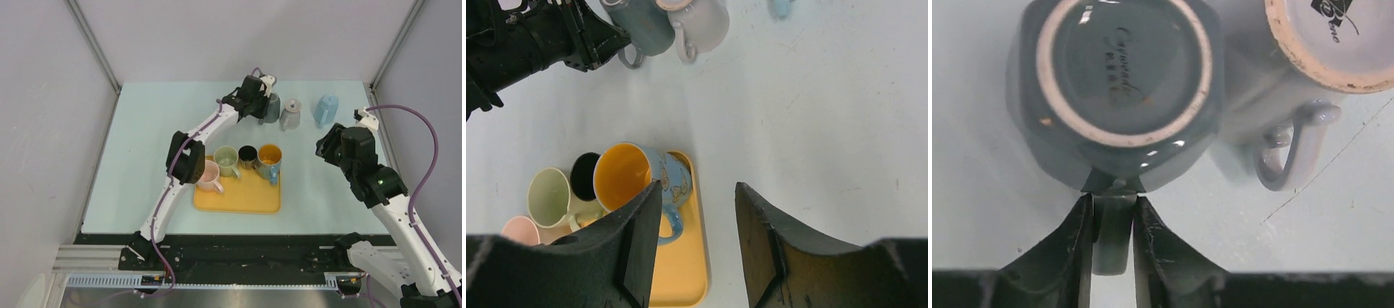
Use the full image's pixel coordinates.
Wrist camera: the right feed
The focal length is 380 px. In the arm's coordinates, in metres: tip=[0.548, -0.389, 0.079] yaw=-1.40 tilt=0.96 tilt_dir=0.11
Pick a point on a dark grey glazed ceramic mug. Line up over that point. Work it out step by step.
Dark grey glazed ceramic mug: pixel (1114, 69)
Spot straight below the gripper: (1115, 203)
Gap right in the picture ≈ -0.004 m
Gap up in the picture ≈ 0.037 m
Picture right, in the arm's axes = (cos(yaw), sin(yaw)) = (cos(-1.40), sin(-1.40)) = (0.170, -0.985)
Picture up, in the arm's axes = (-sin(yaw), cos(yaw)) = (0.985, 0.170)
Move = gap right × picture right + gap up × picture up = -0.004 × (0.170, -0.985) + 0.037 × (0.985, 0.170) = (0.036, 0.010) m
New position = tip + move = (0.548, -0.389) + (0.036, 0.010) = (0.584, -0.379) m
Distance to move = √(0.036² + 0.010²) = 0.037 m
Lined up before the move (within 0.02 m)? 0.037 ≥ 0.02, so no
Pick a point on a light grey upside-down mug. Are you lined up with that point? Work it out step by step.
Light grey upside-down mug: pixel (1343, 2)
Spot straight below the gripper: (1115, 203)
Gap right in the picture ≈ 0.077 m
Gap up in the picture ≈ 0.070 m
Picture right, in the arm's axes = (cos(yaw), sin(yaw)) = (cos(-1.40), sin(-1.40)) = (0.170, -0.985)
Picture up, in the arm's axes = (-sin(yaw), cos(yaw)) = (0.985, 0.170)
Move = gap right × picture right + gap up × picture up = 0.077 × (0.170, -0.985) + 0.070 × (0.985, 0.170) = (0.082, -0.064) m
New position = tip + move = (0.548, -0.389) + (0.082, -0.064) = (0.630, -0.453) m
Distance to move = √(0.082² + (-0.064)²) = 0.104 m
Lined up (within 0.02 m)? 0.104 ≥ 0.02, so no
